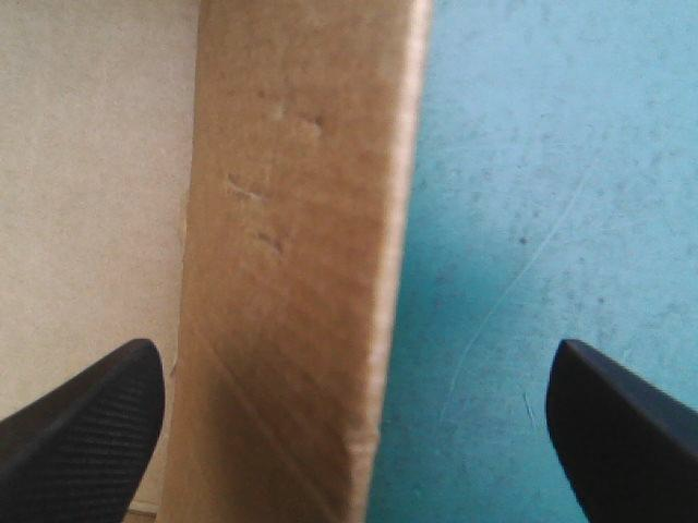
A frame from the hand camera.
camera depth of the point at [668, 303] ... 17.4 cm
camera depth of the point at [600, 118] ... 17.1 cm
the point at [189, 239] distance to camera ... 17.7 cm
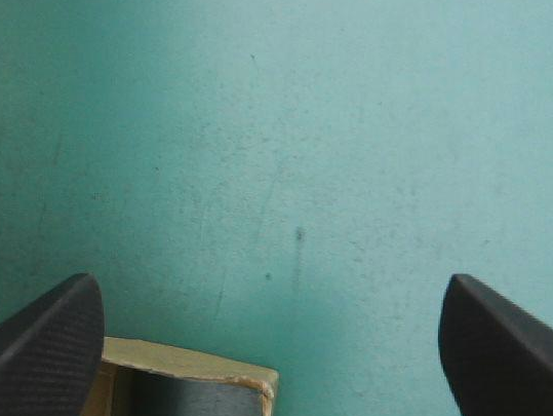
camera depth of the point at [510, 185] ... 37.6 cm
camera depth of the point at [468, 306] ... 10.9 cm
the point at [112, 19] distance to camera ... 40.9 cm
